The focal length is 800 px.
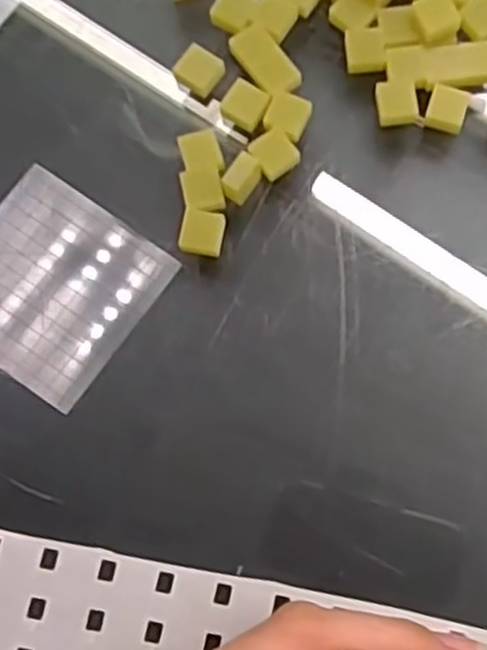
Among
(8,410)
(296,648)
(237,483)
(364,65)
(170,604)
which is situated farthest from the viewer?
(8,410)

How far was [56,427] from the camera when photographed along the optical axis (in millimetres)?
2535

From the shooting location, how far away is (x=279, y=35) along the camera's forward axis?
227mm

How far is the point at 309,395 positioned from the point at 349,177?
29.6 cm

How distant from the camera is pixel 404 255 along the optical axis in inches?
33.07

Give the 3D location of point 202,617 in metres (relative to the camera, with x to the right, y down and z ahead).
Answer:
(-0.010, 0.071, 0.192)

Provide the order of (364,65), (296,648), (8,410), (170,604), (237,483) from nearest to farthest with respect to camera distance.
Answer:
(296,648) < (170,604) < (364,65) < (237,483) < (8,410)

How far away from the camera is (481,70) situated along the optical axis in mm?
221

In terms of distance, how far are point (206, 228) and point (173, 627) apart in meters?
0.102

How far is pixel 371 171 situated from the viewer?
1.027 m

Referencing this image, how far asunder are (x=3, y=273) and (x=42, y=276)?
12.5 centimetres

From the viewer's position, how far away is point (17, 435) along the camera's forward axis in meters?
2.445

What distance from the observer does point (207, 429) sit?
1075mm

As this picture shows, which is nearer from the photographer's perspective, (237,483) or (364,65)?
(364,65)

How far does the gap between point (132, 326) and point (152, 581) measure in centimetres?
242.9

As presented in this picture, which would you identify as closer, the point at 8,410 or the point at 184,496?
the point at 184,496

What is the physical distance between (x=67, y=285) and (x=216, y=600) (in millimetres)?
2508

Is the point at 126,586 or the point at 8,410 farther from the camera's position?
the point at 8,410

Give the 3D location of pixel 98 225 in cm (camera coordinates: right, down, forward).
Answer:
(-45.2, -31.1, 260.9)

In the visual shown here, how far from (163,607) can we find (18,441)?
2.365 metres

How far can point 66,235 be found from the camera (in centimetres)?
260.2

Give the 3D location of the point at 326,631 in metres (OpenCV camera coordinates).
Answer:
(0.018, 0.066, 0.166)

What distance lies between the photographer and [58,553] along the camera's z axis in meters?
0.198
